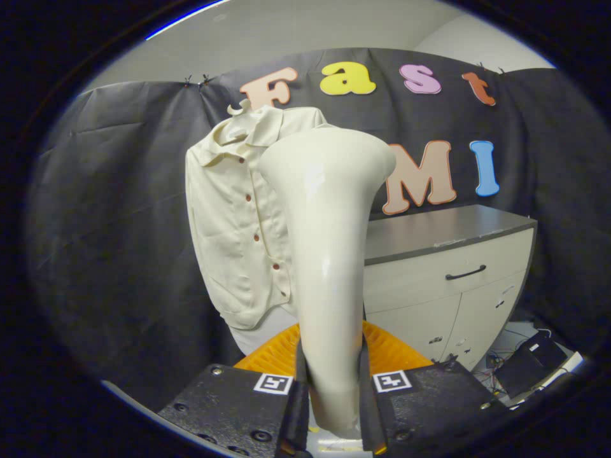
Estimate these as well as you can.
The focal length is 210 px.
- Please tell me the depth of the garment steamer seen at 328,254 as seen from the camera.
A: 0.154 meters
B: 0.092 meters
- B: 0.092 meters
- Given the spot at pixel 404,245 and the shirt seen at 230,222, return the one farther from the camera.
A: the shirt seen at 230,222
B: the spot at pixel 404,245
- A: the shirt seen at 230,222
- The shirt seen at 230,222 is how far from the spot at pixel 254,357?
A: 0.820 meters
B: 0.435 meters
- B: 0.435 meters
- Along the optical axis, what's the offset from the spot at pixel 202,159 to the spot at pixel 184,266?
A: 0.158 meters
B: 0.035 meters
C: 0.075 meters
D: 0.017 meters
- A: 0.158 meters
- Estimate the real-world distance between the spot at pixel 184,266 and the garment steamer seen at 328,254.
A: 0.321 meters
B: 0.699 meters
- B: 0.699 meters
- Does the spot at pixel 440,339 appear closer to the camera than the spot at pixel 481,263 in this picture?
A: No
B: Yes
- A: No
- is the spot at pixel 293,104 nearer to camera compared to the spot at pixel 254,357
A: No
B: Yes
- A: No
